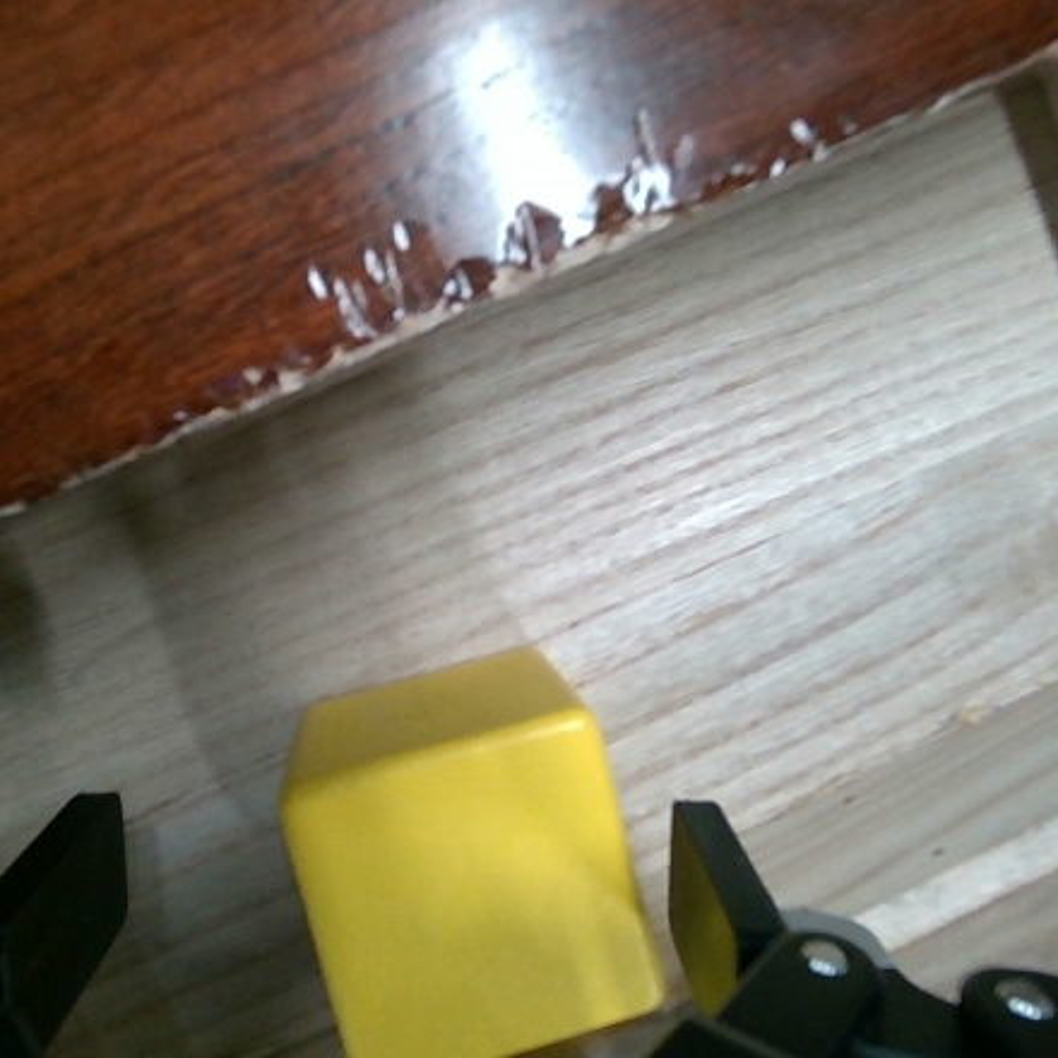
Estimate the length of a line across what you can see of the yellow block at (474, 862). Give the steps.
True span ≈ 4.9 cm
Endpoints: (305, 907), (621, 824)
Span in the image = √((621 − 305)² + (907 − 824)²) = 327 px
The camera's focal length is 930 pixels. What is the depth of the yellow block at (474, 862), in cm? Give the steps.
Distance from the camera = focal length × true span ÷ span in the image = 930 × 4.9 ÷ 327 = 13.9 cm
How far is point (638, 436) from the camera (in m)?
0.189
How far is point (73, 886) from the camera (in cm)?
13.0
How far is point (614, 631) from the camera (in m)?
0.191
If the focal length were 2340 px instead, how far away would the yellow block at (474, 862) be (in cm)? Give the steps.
Distance from the camera = focal length × true span ÷ span in the image = 2340 × 4.9 ÷ 327 = 35.1 cm
